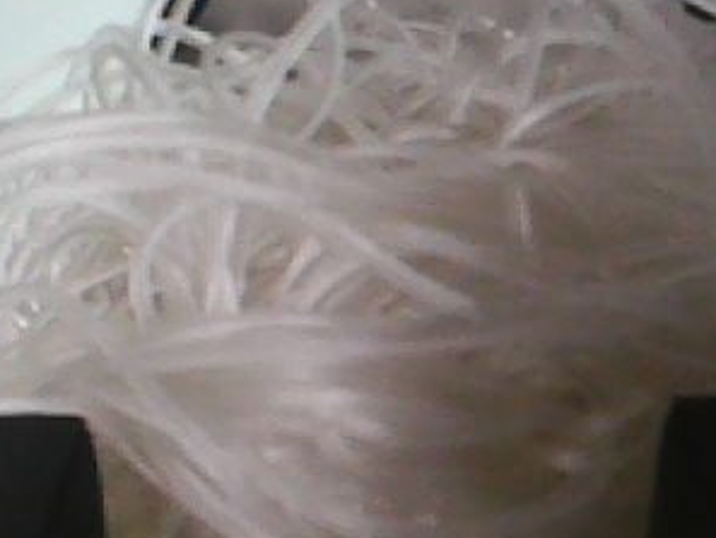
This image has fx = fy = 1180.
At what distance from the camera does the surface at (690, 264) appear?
14.5 centimeters.
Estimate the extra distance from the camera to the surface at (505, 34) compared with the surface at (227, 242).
3.7 centimeters.
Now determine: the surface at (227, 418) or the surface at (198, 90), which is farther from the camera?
The surface at (198, 90).
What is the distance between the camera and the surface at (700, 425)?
10.3 centimeters.
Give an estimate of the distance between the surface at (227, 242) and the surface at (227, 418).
2.0 centimeters.
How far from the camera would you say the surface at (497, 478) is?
11.8 centimeters.
